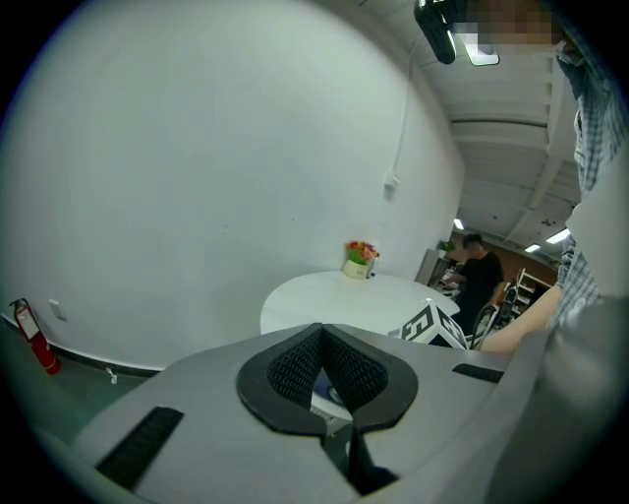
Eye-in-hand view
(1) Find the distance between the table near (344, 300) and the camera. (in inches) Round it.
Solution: Close to 20 inches.
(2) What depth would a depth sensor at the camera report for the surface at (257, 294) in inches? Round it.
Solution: The surface at (257, 294) sits about 24 inches away.
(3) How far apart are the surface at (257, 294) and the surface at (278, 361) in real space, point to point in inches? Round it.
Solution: 24 inches or so.
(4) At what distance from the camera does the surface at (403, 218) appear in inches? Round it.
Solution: 38 inches, roughly.
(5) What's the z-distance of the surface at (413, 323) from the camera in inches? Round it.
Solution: Maybe 6 inches.
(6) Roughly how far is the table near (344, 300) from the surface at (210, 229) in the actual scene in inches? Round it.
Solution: Looks like 21 inches.
